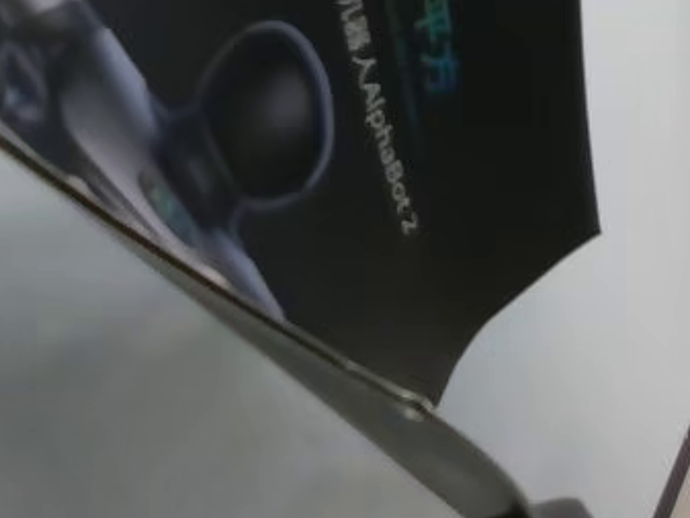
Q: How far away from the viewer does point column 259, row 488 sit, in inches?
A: 18.0 in.
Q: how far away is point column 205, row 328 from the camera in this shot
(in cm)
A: 44.9 cm.
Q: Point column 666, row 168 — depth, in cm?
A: 105.5 cm.
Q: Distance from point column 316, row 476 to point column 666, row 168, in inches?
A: 25.5 in.
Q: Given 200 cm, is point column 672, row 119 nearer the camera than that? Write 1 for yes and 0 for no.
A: 1
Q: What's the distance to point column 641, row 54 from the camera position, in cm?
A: 105.7 cm.
